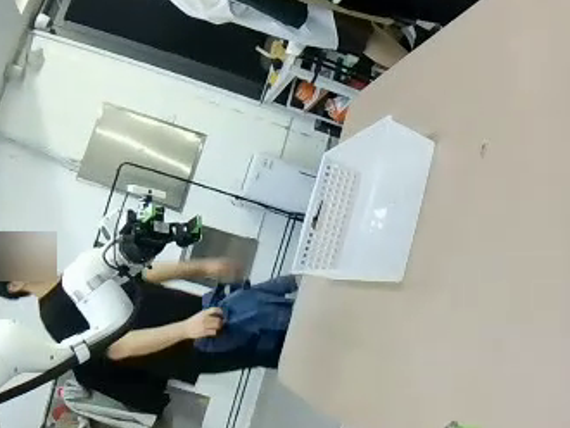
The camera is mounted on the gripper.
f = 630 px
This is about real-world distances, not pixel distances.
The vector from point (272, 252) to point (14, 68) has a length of 224 cm.
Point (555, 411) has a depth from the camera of 43 cm.
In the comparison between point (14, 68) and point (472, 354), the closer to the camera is point (472, 354).
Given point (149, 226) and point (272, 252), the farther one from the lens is point (272, 252).
